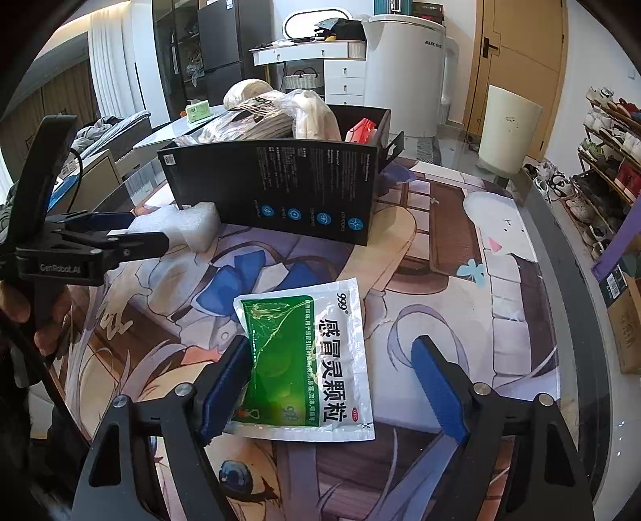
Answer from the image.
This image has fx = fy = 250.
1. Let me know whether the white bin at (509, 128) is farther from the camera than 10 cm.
yes
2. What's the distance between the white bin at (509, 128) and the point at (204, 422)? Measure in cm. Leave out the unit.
39.8
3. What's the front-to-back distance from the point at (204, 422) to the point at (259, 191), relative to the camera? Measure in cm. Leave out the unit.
10.0
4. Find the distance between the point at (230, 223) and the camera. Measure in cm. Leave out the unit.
19.3
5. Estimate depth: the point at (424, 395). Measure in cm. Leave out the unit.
10.8
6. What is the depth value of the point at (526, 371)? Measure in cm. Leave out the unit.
10.8
